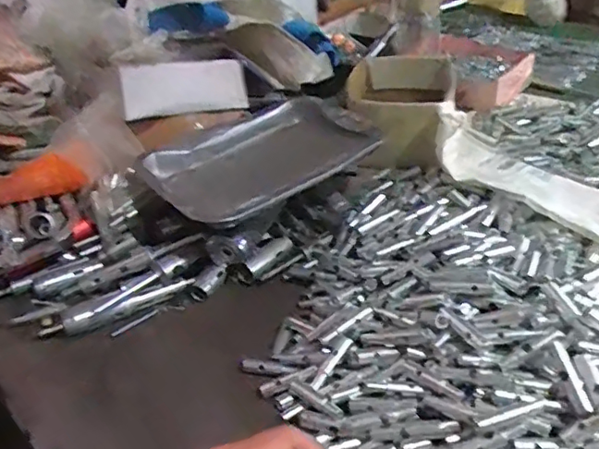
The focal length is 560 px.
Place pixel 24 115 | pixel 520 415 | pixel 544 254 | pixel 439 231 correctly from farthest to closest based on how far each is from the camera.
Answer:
pixel 24 115, pixel 439 231, pixel 544 254, pixel 520 415

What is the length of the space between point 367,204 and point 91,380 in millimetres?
334

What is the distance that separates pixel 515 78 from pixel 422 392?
2.114ft

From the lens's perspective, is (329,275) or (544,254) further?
(329,275)

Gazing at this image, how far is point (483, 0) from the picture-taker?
4.857 feet

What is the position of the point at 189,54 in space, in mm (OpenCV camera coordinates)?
(-136, -208, 689)

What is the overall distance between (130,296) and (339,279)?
207 millimetres

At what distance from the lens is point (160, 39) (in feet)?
2.259

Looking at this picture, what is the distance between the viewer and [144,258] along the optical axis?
584 mm

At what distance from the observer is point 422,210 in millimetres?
573

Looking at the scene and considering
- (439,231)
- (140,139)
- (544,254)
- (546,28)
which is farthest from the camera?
(546,28)

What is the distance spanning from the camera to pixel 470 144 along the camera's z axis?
2.379 feet

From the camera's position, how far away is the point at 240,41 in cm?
72.0

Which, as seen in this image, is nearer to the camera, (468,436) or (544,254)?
(468,436)

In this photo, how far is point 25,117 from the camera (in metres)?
0.602

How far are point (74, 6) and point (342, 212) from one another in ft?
1.350

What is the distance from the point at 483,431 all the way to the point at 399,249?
0.195 meters

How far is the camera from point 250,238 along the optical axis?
59.5 cm

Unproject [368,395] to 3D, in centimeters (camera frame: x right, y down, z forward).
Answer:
(5.4, 13.5, 44.2)

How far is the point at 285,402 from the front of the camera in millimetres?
465

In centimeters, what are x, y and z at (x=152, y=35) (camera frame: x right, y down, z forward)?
(-17.8, -23.0, 68.2)

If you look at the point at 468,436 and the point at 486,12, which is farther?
the point at 486,12

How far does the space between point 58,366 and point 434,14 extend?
0.670 meters
